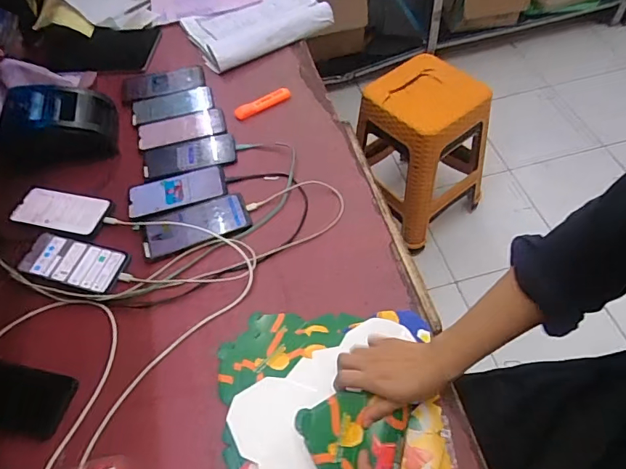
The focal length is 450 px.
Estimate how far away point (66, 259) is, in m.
0.70
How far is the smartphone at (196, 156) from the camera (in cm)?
81.9
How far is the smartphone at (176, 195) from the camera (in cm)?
77.3
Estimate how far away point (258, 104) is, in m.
0.89
